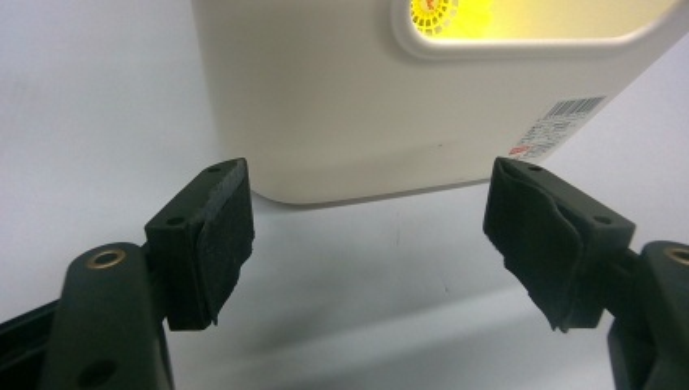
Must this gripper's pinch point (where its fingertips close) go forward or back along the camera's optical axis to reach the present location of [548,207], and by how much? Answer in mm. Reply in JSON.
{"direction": "back", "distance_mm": 30}

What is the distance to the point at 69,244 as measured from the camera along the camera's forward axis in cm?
12.7

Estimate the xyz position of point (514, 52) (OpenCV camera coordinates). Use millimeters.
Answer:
(46, -39, 95)

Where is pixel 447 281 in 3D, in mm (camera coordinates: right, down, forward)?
(43, 36, 146)

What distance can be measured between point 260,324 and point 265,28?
0.096m

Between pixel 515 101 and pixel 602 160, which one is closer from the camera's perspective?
pixel 515 101

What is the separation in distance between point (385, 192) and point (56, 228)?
0.418 feet

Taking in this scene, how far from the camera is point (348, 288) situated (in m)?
0.138

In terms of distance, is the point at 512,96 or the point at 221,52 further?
the point at 512,96

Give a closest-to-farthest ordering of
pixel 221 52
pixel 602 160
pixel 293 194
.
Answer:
pixel 221 52 → pixel 293 194 → pixel 602 160

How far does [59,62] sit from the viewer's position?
175mm

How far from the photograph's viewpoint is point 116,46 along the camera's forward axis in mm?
189

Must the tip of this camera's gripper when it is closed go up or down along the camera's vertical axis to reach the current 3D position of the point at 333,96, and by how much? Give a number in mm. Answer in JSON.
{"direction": "up", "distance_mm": 28}

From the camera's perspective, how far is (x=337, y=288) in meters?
0.137

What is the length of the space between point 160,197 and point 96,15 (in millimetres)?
135

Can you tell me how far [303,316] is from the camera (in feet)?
0.423

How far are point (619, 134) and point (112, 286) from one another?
0.930 feet

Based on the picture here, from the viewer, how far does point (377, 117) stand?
10.6 centimetres

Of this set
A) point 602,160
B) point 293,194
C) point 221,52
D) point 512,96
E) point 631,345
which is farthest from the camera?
point 602,160

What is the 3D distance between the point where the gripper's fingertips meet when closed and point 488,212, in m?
0.033

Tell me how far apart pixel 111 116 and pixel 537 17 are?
221mm

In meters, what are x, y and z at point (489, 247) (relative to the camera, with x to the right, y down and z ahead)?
(0.065, 0.024, 0.158)

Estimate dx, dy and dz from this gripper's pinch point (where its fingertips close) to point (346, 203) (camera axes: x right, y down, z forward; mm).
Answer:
(-9, 2, 45)

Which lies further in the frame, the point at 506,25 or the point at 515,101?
the point at 506,25

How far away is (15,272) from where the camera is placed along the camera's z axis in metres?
0.119

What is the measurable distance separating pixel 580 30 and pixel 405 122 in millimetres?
101

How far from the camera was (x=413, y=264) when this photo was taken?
14.8cm
